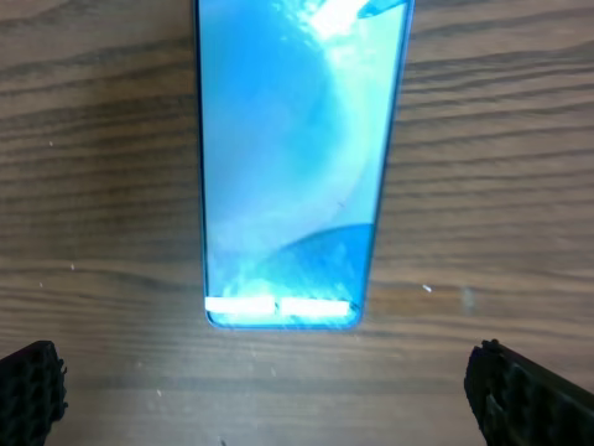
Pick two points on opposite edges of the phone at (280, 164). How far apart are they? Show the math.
True span ≈ 7.3 cm
Endpoints: (201, 164), (384, 164)
Span in the image = 384 - 201 = 183 px
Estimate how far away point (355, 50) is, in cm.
14.4
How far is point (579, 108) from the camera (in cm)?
16.2
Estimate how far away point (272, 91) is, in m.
0.149
